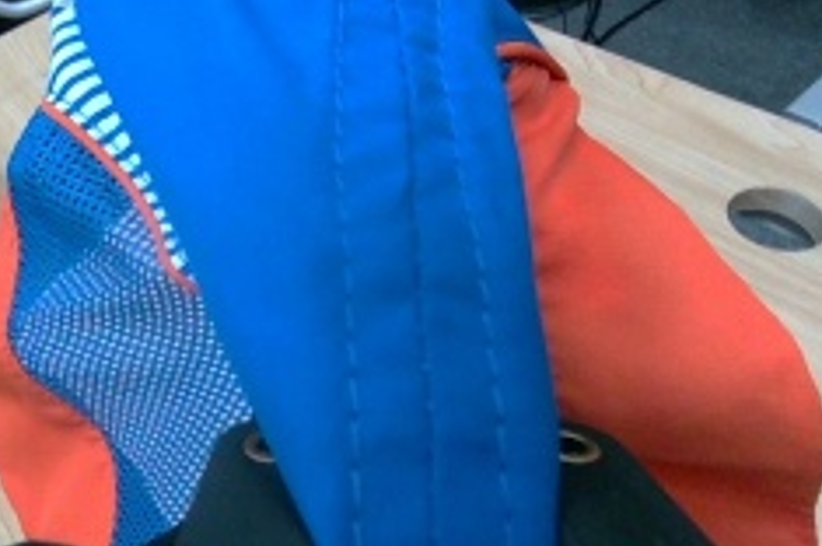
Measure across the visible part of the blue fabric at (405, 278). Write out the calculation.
Physical span ~ 3.2 cm
Endpoints: (230, 348), (526, 231)
Span in pixels = sqrt((526 - 230)**2 + (348 - 231)**2) = 318 px
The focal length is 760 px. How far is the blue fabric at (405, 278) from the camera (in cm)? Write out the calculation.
Depth = focal length * physical span / span in pixels = 760 * 3.2 / 318 = 7.6 cm
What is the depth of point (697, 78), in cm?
144.3
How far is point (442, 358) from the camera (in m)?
0.07
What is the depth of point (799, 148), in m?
0.44
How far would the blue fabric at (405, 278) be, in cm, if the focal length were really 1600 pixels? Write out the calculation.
Depth = focal length * physical span / span in pixels = 1600 * 3.2 / 318 = 16.1 cm
